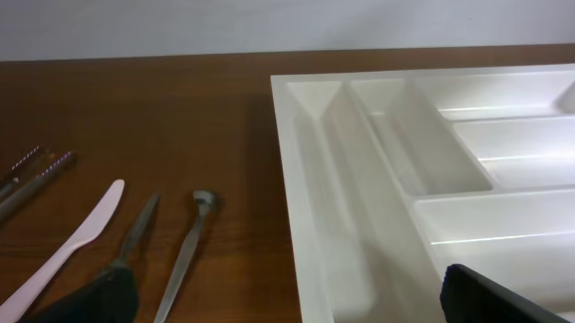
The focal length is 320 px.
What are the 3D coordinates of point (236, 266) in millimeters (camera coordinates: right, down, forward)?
(-41, 86, 261)

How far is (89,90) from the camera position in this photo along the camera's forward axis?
0.492 meters

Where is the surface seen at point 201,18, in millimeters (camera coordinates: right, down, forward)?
(-145, -242, 555)

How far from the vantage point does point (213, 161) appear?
36.4 cm

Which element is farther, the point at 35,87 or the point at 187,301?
the point at 35,87

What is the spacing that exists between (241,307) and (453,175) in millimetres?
226

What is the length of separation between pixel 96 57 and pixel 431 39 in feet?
2.018

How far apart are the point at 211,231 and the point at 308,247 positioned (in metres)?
0.109

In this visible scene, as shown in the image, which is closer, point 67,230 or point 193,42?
point 67,230

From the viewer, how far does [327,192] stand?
0.324 metres

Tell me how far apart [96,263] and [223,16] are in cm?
44.4

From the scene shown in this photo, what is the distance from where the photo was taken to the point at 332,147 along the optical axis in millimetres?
381

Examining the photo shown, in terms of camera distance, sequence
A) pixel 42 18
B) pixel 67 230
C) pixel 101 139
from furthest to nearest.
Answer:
pixel 42 18 → pixel 101 139 → pixel 67 230

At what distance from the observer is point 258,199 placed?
31.8 centimetres

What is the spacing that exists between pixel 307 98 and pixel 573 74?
14.22 inches

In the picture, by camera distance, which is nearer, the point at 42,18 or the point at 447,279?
the point at 447,279

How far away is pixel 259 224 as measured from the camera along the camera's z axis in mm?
295

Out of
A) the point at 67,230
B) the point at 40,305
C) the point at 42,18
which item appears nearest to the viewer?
the point at 40,305

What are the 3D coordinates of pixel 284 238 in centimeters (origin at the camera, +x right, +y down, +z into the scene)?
(-0.2, 6.8, 28.3)

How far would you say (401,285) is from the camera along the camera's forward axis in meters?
0.241

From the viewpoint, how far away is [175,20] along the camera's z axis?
55.4 centimetres

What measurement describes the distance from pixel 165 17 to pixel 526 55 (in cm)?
64.7

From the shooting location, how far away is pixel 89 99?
1.545ft
